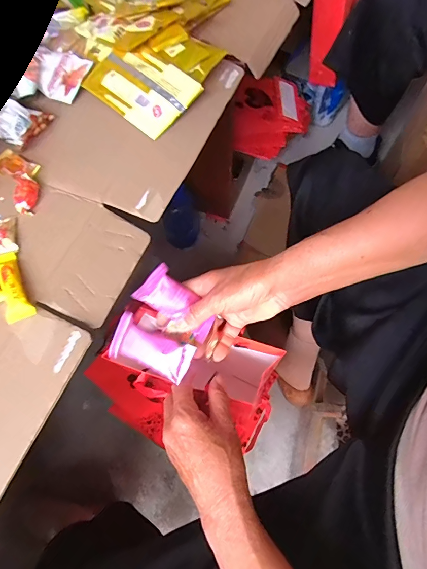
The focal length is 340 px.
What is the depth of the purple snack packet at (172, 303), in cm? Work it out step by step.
Opposite edges: (145, 279), (208, 335)
Physical size ≈ 9.0 cm
Apparent size = √((208 - 145)² + (335 - 279)²) = 84 px
Distance from the camera = focal length · physical size / apparent size = 340 · 9.0 / 84 = 36.4 cm
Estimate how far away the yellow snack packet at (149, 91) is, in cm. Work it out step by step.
Opposite edges: (99, 62), (176, 120)
Physical size ≈ 13.6 cm
Apparent size = √((176 - 99)² + (120 - 62)²) = 96 px
Distance from the camera = focal length · physical size / apparent size = 340 · 13.6 / 96 = 48.2 cm
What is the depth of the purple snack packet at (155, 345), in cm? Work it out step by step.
Opposite edges: (114, 333), (189, 365)
Physical size ≈ 9.0 cm
Apparent size = √((189 - 114)² + (365 - 333)²) = 82 px
Distance from the camera = focal length · physical size / apparent size = 340 · 9.0 / 82 = 37.3 cm
